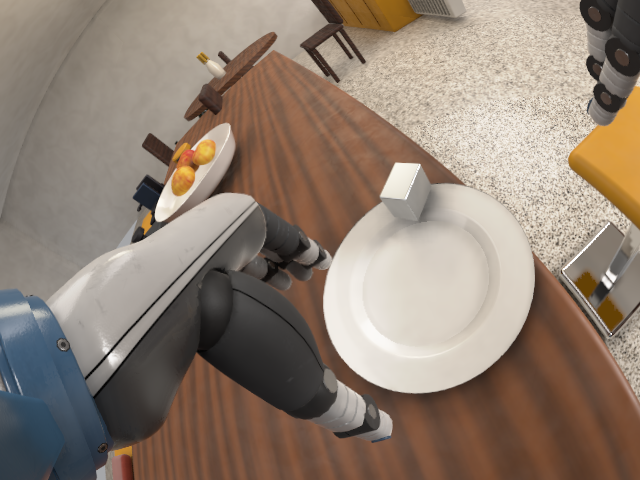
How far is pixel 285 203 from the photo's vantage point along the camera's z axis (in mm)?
616

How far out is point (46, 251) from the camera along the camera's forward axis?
15.406 feet

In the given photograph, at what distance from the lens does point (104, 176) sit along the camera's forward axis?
4.405 meters

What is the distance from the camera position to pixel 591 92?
0.973 metres

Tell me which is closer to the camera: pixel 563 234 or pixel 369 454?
pixel 369 454

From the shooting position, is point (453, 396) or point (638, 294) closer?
point (453, 396)

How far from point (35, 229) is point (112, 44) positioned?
176.35 inches

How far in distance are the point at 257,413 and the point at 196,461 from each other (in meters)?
0.201

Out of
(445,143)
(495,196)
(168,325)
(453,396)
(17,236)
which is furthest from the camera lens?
(17,236)

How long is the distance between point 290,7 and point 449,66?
129.68 inches

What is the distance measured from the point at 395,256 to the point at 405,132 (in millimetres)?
1560

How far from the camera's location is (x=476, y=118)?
1415 millimetres

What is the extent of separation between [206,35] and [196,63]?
48.9 cm

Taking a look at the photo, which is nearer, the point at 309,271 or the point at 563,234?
the point at 309,271

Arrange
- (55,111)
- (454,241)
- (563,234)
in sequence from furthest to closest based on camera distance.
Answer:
1. (55,111)
2. (563,234)
3. (454,241)

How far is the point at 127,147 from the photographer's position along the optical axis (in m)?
4.250

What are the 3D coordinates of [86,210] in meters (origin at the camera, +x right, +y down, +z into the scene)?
(-4.836, -0.611, 4.667)

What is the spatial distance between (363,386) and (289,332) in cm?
27.0

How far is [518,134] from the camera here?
1199mm

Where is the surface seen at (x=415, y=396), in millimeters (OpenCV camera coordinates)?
(107, 176, 283)

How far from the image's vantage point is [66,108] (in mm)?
3307

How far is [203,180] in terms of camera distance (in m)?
0.774

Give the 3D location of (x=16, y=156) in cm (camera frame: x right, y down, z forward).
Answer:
(-580.6, -159.7, 322.2)
